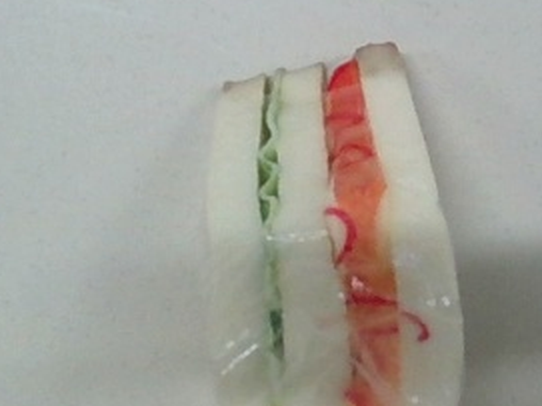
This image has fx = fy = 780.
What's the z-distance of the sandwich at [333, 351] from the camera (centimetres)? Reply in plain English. In this image, the depth of the sandwich at [333, 351] is roughly 13.4 centimeters.
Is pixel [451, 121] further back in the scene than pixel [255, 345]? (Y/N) Y
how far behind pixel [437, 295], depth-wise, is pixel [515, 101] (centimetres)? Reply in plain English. From the viewpoint, pixel [515, 101] is farther than pixel [437, 295] by approximately 6.5 centimeters.
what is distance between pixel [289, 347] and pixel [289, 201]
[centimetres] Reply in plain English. Taking depth into account, pixel [289, 347] and pixel [289, 201] are 3.4 centimeters apart.
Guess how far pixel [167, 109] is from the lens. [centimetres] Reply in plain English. The distance between the lens and pixel [167, 109] is 21.3 centimeters.
